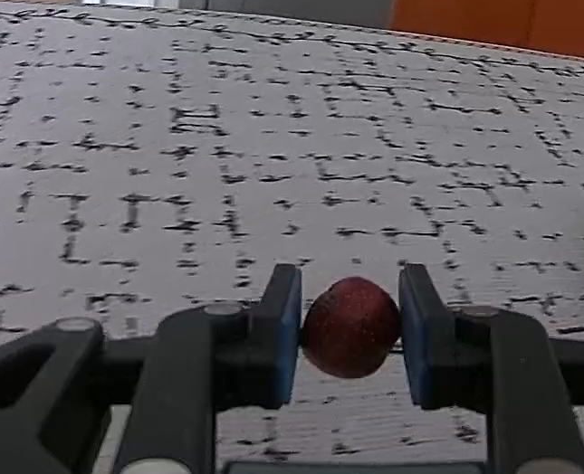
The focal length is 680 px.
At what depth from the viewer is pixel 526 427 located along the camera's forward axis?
0.071m

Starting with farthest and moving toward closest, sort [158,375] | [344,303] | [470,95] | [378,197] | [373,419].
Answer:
[470,95] > [378,197] > [373,419] > [344,303] > [158,375]

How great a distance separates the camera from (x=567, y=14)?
78.5cm

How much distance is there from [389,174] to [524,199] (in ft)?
0.234

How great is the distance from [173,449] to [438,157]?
1.002 feet

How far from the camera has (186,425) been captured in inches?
2.91

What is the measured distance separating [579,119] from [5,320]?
371 mm

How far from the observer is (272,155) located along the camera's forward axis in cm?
32.9

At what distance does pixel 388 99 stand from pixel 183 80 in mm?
123

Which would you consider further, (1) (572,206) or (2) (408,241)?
(1) (572,206)

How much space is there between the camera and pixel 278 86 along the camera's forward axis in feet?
1.272

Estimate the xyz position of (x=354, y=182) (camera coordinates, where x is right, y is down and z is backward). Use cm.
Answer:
(3.0, -2.6, -31.8)

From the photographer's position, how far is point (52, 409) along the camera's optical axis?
76mm

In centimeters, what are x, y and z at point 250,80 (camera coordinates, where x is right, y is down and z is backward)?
(-2.5, -9.2, -38.9)

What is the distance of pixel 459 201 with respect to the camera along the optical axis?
32.0 centimetres

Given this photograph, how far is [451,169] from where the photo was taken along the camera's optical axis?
34.4 centimetres

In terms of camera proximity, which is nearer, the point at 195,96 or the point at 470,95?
the point at 195,96

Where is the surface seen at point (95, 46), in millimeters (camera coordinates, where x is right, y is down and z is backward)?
(-121, -112, -387)

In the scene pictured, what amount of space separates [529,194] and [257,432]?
20.3 centimetres

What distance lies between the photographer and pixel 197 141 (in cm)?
32.7

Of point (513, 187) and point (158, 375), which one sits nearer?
point (158, 375)

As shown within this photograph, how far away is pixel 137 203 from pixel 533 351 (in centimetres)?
21.7

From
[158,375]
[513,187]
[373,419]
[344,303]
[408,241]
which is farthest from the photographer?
[513,187]
